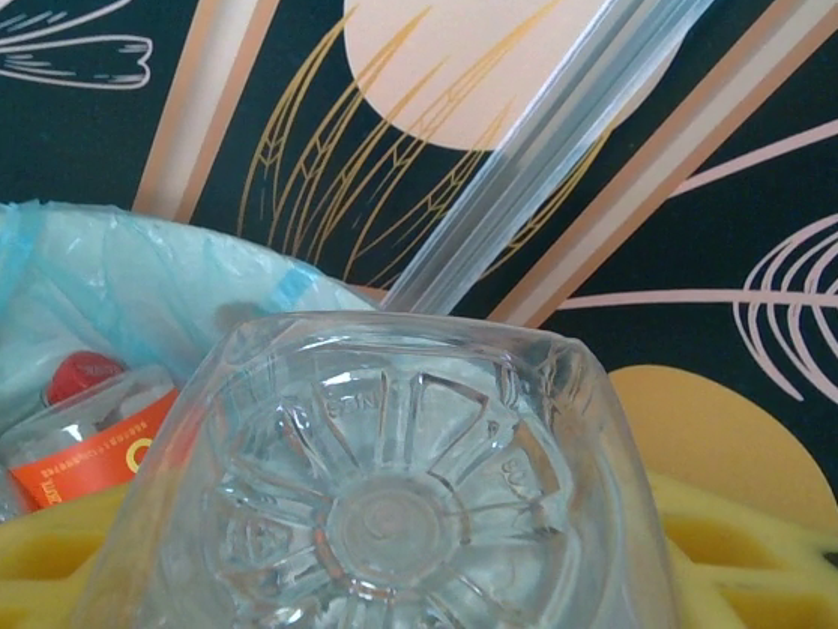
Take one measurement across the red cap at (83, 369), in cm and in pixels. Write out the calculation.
True span ≈ 2.5 cm
Edges: (48, 388), (108, 357)
Apparent span = √((108 − 48)² + (388 − 357)²) = 68 px
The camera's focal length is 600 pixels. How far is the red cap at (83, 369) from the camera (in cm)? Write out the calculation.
Distance = focal length × true span ÷ apparent span = 600 × 2.5 ÷ 68 = 22.1 cm
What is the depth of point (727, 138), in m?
0.362
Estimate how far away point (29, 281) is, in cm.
19.7
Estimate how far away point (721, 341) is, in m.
0.351
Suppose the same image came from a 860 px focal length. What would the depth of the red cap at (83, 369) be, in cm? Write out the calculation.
Distance = focal length × true span ÷ apparent span = 860 × 2.5 ÷ 68 = 31.6 cm
